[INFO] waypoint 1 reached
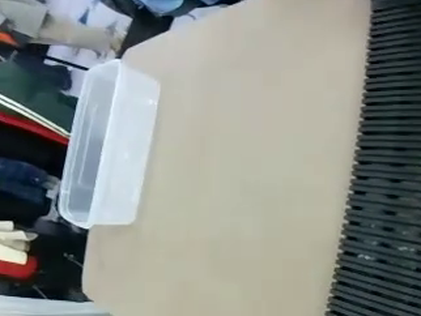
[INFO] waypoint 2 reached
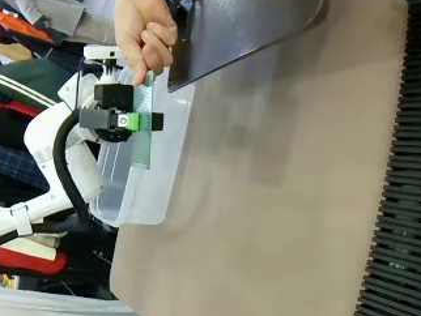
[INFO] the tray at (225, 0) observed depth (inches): 27.0
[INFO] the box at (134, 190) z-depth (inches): 33.1
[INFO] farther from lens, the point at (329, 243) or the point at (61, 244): point at (61, 244)
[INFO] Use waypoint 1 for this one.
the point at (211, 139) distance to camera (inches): 29.8
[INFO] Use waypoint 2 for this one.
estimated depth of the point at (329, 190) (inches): 22.2
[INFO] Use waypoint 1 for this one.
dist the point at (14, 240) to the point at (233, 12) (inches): 63.2
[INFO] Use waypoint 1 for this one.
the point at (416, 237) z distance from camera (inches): 16.0
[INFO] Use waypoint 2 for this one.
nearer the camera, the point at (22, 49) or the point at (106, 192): point at (106, 192)
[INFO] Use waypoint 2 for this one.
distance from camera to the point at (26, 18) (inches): 116.4
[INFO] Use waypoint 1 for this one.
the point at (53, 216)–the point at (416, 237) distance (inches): 76.0
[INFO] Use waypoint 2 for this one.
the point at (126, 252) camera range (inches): 40.5
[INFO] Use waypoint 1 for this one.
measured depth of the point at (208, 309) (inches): 26.3
